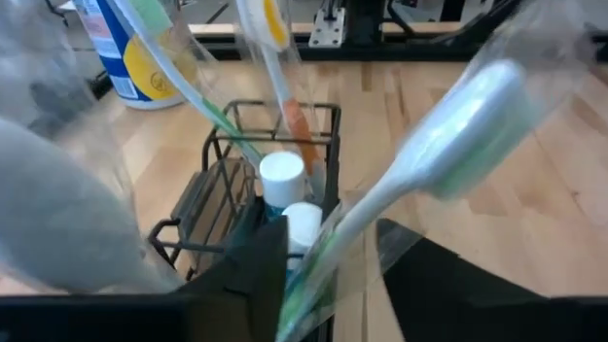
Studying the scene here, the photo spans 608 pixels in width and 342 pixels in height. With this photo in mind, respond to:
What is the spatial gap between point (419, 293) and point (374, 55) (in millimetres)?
499

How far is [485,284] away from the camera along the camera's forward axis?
0.202 feet

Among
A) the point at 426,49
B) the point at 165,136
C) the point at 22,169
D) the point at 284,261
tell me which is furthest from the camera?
the point at 426,49

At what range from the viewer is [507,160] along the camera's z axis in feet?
1.004

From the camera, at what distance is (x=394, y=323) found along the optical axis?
0.605ft

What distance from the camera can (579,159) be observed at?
0.301m

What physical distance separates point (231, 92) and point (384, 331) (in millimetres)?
378

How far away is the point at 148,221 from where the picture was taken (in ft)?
0.858

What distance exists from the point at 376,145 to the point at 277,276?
27.3 centimetres

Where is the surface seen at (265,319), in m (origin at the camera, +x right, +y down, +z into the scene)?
(-0.009, 0.034, 0.072)

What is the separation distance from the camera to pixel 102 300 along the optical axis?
35 mm

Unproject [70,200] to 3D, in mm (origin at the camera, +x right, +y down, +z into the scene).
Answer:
(-52, 7, 69)

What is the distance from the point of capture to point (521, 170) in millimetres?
292

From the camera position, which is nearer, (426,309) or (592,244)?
(426,309)

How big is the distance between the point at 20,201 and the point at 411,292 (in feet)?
0.289

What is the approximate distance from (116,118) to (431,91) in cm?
42.6

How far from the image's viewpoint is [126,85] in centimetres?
41.2

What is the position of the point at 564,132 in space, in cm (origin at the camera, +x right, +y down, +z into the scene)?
(28.4, -4.2, 34.0)

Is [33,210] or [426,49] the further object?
[426,49]

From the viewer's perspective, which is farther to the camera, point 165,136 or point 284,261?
point 165,136

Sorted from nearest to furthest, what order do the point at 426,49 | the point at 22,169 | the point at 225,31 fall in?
the point at 22,169, the point at 426,49, the point at 225,31

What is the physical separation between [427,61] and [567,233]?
36.8 centimetres

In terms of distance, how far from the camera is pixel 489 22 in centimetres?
49.1
